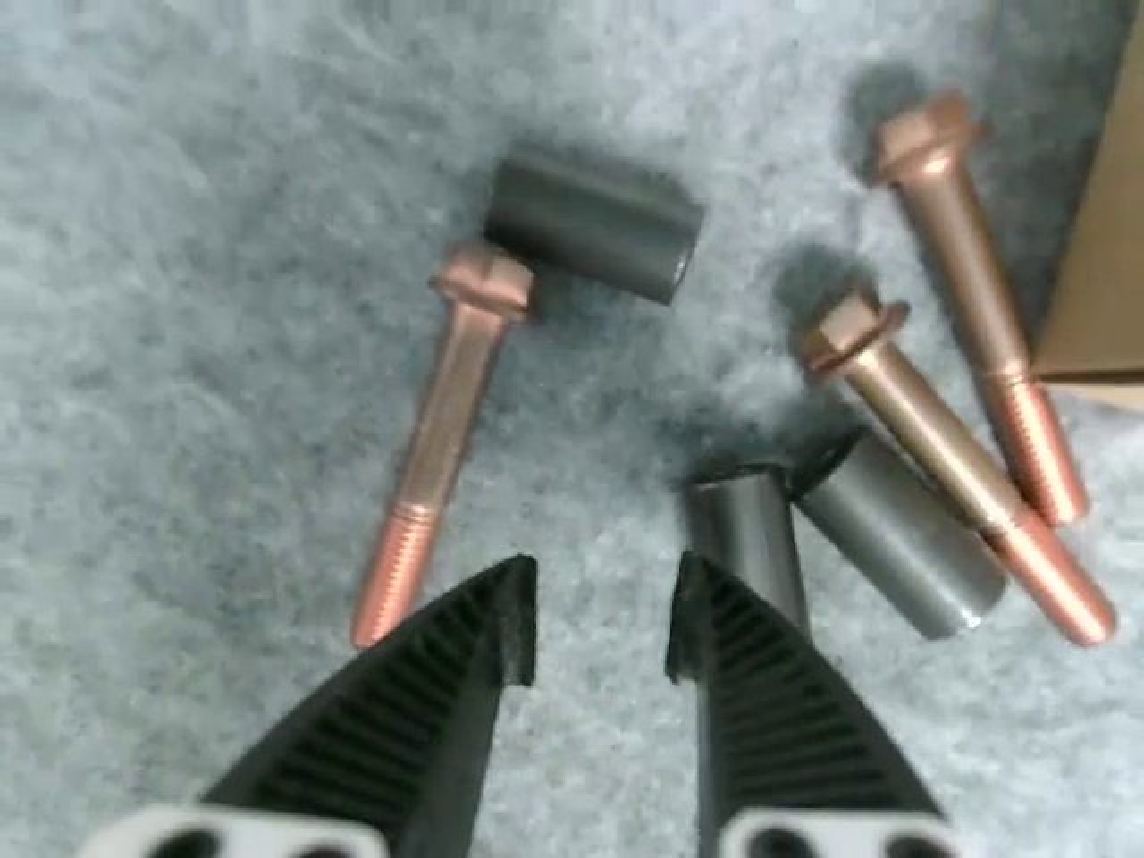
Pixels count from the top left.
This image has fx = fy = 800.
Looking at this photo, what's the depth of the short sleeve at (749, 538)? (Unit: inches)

5.2 inches

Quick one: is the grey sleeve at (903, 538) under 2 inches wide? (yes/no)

Yes

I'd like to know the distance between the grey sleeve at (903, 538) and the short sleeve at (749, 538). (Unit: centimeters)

2.4 centimeters

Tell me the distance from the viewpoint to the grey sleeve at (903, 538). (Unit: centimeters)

12.9 centimeters

